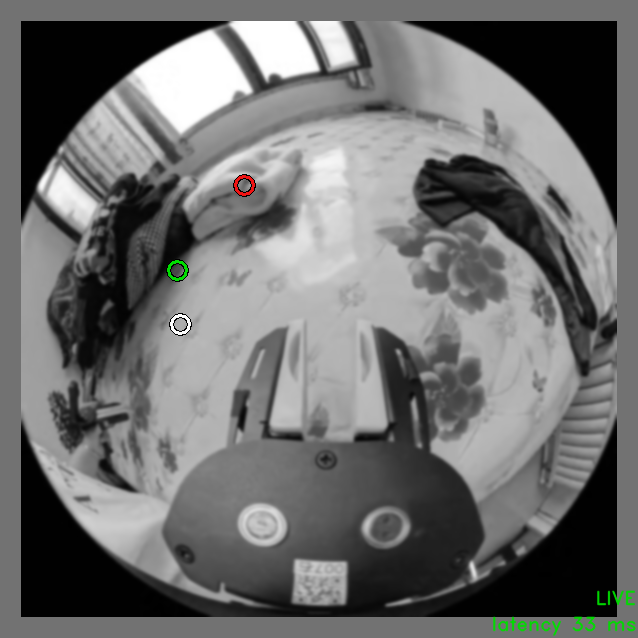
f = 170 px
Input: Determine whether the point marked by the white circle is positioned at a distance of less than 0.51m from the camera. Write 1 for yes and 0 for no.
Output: 1
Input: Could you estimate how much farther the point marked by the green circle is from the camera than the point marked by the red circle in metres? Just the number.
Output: 0.095
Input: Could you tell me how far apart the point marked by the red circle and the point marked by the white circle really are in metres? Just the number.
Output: 0.344
